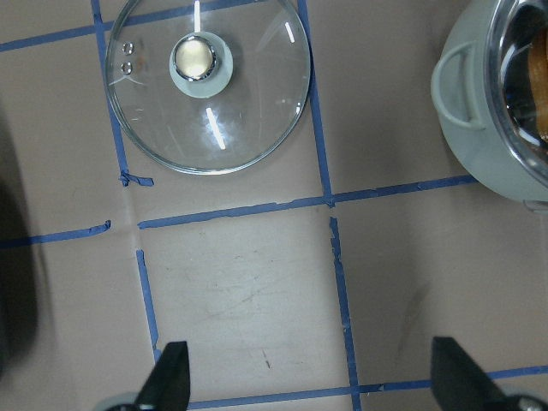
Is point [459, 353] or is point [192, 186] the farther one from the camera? Point [192, 186]
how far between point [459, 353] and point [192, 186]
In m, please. 0.39 m
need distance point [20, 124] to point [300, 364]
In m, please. 0.45 m
